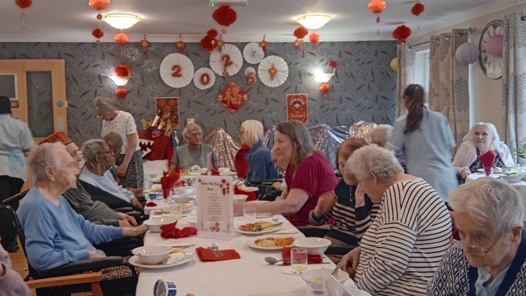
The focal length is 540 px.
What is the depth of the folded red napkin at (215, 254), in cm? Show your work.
Edge pixels: (197, 254), (240, 257)
True size: about 19.5 cm
Size in pixels = sqrt((240 - 197)^2 + (257 - 254)^2) = 43 px
Distance from the camera = focal length * true size / size in pixels = 540 * 19.5 / 43 = 244.9 cm
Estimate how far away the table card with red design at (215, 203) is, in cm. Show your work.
Edge pixels: (214, 175), (216, 239)
True size: about 32.8 cm
Size in pixels = sqrt((216 - 214)^2 + (239 - 175)^2) = 64 px
Distance from the camera = focal length * true size / size in pixels = 540 * 32.8 / 64 = 276.8 cm
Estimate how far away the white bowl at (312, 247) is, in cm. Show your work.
Edge pixels: (292, 243), (331, 244)
True size: about 16.6 cm
Size in pixels = sqrt((331 - 292)^2 + (244 - 243)^2) = 39 px
Distance from the camera = focal length * true size / size in pixels = 540 * 16.6 / 39 = 229.8 cm
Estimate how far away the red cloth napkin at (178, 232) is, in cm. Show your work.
Edge pixels: (161, 230), (197, 230)
True size: about 19.0 cm
Size in pixels = 197 - 161 = 36 px
Distance from the camera = focal length * true size / size in pixels = 540 * 19.0 / 36 = 285.0 cm
